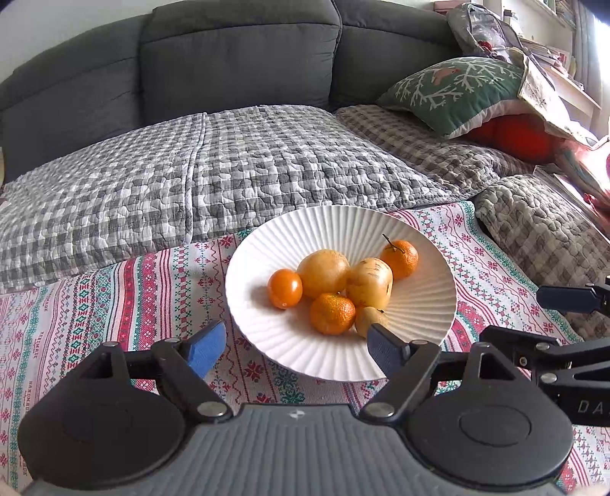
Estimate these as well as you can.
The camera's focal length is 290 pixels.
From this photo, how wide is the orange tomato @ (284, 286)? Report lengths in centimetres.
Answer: Best guess: 3.1 centimetres.
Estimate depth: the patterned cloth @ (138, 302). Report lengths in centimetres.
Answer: Close to 27.7 centimetres.
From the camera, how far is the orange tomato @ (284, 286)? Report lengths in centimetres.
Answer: Maybe 24.2 centimetres.
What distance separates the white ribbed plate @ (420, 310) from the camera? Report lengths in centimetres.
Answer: Estimated at 23.7 centimetres.
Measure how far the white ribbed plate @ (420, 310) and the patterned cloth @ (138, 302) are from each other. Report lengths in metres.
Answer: I get 0.289 metres.
